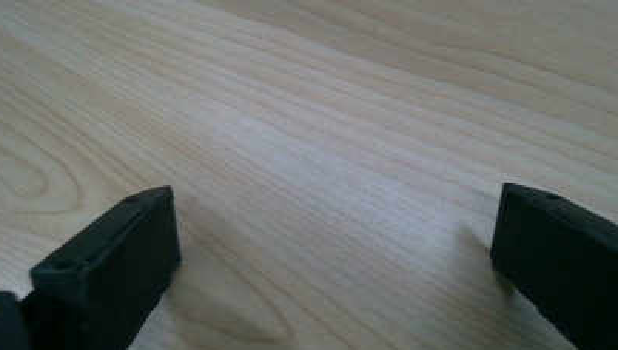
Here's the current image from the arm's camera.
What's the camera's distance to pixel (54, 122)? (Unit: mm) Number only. 120
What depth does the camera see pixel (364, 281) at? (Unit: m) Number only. 0.098
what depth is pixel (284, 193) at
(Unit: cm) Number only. 11.0
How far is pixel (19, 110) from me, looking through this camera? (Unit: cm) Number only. 12.3
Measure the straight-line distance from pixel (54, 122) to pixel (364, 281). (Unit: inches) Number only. 4.8
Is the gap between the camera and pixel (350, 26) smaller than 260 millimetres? Yes.
